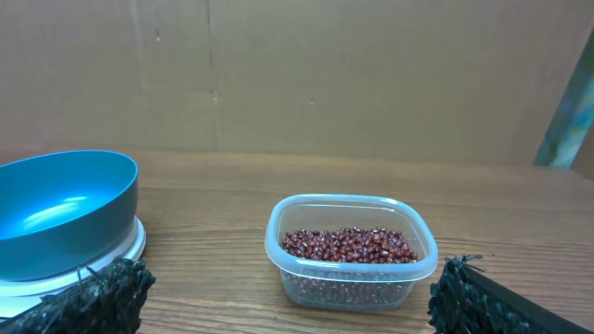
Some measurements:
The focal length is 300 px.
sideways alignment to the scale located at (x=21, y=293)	left: 23.6 cm
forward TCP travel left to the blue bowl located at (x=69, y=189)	24.7 cm
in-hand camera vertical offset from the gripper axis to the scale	down: 13.7 cm
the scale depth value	25.8 cm
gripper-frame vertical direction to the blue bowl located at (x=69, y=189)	down
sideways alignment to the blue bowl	left: 27.9 cm
